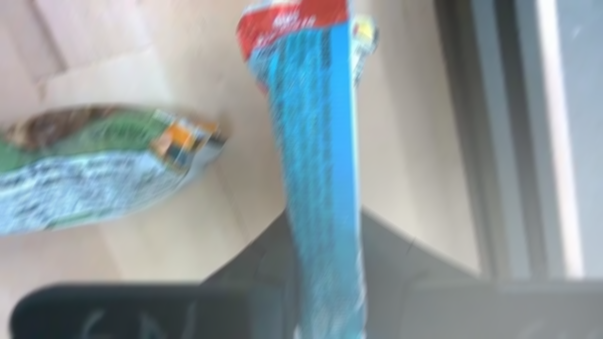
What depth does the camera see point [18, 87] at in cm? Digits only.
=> 10.5
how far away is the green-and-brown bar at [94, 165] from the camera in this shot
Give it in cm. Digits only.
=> 9.3
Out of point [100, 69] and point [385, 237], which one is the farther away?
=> point [100, 69]
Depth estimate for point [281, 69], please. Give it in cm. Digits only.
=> 6.8
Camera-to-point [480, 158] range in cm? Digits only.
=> 10.7
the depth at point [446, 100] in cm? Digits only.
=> 11.2
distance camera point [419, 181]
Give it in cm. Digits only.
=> 11.8
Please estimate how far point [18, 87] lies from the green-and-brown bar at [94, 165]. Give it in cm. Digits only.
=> 4.5
